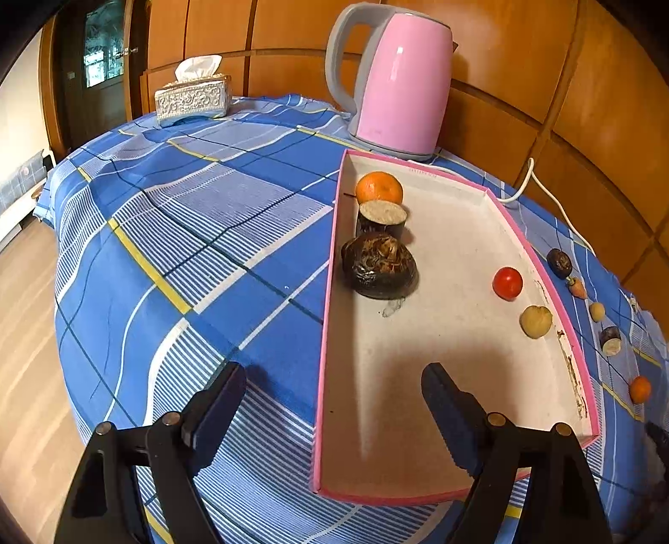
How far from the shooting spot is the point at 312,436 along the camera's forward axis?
0.339 ft

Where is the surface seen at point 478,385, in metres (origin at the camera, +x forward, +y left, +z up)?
(0.129, -0.088, -0.067)

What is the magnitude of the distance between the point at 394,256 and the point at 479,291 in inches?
3.54

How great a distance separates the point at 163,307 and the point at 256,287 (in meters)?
0.062

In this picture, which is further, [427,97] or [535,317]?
[427,97]

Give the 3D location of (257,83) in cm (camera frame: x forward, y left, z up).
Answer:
(59.6, 22.3, 56.0)

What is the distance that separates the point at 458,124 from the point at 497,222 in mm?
308

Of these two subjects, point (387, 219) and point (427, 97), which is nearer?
point (387, 219)

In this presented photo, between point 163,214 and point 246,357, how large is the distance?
0.165 m

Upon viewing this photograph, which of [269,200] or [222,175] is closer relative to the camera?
[269,200]

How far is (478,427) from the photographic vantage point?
63 millimetres

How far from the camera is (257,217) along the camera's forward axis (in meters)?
0.210

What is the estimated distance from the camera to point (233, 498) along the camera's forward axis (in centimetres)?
8.2

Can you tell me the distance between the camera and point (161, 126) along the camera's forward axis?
1.409ft

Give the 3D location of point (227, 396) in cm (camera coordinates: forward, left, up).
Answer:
(8.7, 4.2, -4.8)

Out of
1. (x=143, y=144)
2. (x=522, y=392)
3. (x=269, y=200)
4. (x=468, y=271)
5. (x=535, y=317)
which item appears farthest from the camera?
(x=143, y=144)

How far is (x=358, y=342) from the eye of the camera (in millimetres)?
140

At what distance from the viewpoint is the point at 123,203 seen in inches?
7.96

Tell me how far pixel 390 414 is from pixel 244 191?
9.01 inches

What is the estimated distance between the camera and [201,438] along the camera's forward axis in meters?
0.061

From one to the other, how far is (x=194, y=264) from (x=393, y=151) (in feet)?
1.020

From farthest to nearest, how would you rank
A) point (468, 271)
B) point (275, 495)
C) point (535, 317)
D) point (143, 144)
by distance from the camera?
point (143, 144), point (468, 271), point (535, 317), point (275, 495)

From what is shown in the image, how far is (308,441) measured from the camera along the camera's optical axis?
0.334ft
